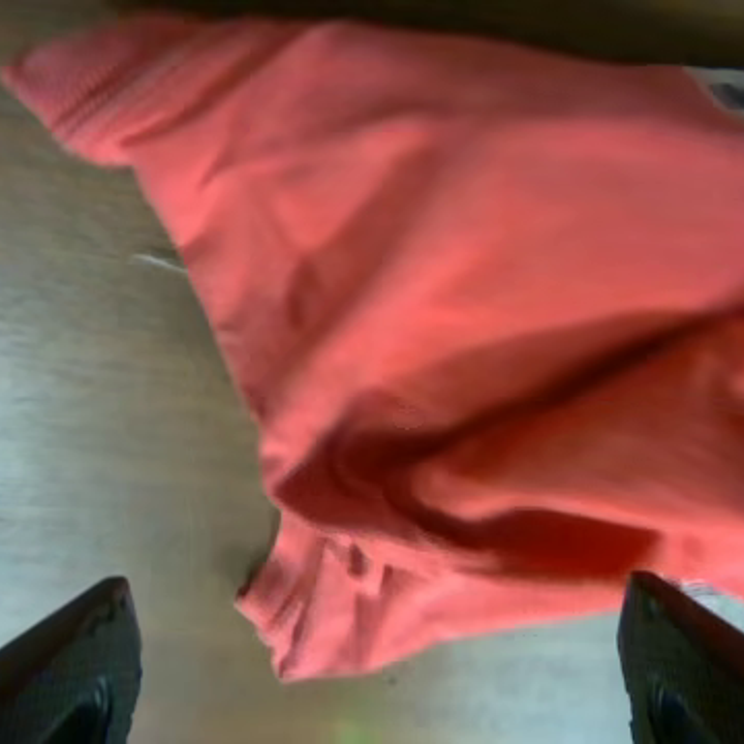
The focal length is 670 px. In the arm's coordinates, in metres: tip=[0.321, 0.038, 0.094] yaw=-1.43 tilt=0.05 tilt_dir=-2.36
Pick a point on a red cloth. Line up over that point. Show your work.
Red cloth: at (600, 362)
Spot straight below the gripper: (371, 370)
Error right in the image: about 0.054 m
Error up in the image: about 0.002 m
Image right, in the arm's axes = (cos(yaw), sin(yaw)) = (cos(-1.43), sin(-1.43)) = (0.140, -0.990)
Image up, in the arm's axes = (-sin(yaw), cos(yaw)) = (0.990, 0.140)
Move = error right * image right + error up * image up = 0.054 * (0.140, -0.990) + 0.002 * (0.990, 0.140) = (0.010, -0.053) m
Target = tip + move = (0.321, 0.038) + (0.010, -0.053) = (0.331, -0.015) m
Length of the move = sqrt(0.010^2 + (-0.053)^2) = 0.054 m
Lined up to begin with (within 0.02 m)? 0.054 >= 0.02, so no
